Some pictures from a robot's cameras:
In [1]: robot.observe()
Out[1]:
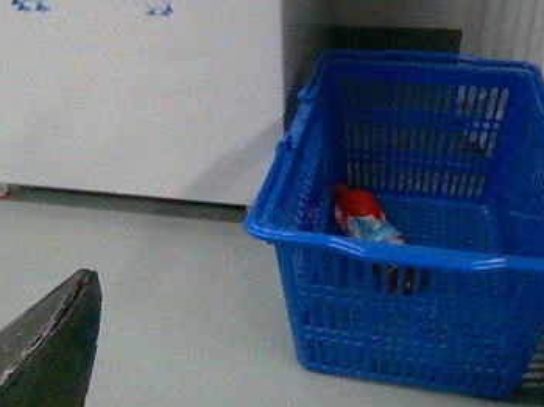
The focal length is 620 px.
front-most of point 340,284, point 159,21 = Point 340,284.
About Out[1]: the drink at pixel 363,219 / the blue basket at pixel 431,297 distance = 0.257 m.
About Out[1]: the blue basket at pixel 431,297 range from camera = 0.636 m.
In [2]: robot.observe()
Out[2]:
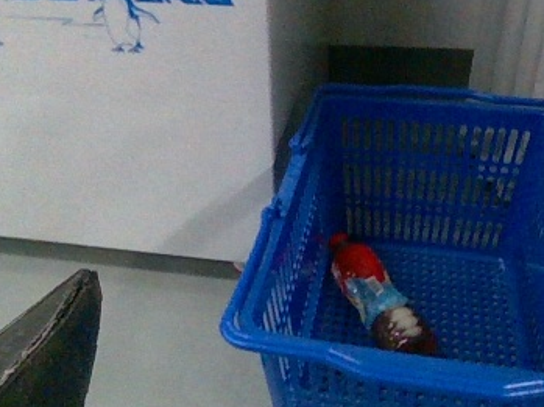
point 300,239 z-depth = 0.694 m.
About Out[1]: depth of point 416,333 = 0.675 m.
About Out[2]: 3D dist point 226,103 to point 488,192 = 0.406 m.
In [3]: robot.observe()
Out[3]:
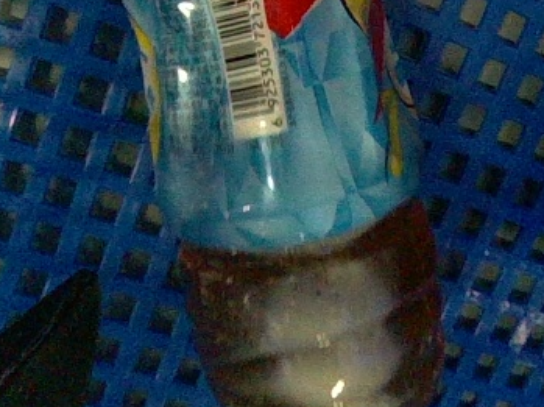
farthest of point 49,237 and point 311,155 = Point 49,237.
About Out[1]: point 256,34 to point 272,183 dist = 0.202 m.
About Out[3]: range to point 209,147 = 0.121 m.
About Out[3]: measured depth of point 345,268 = 0.126 m.
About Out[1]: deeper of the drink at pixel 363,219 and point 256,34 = The drink at pixel 363,219.
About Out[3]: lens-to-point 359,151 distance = 0.122 m.
